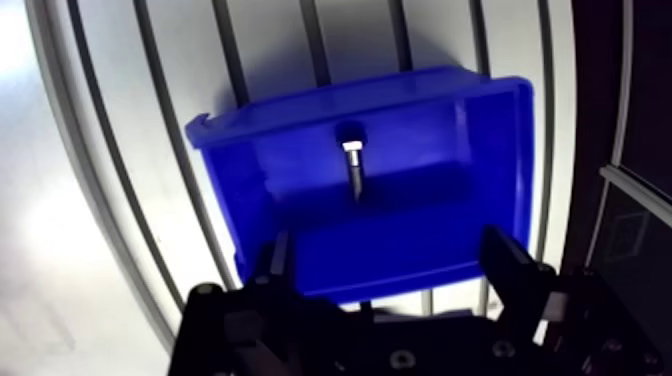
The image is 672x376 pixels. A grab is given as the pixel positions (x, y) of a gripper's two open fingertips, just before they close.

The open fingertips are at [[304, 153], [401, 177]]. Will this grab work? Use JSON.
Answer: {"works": false, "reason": "blocked"}

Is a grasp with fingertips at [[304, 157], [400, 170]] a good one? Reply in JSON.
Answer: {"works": false, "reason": "blocked"}

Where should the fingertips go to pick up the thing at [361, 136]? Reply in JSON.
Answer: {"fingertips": [[327, 169], [382, 168]]}

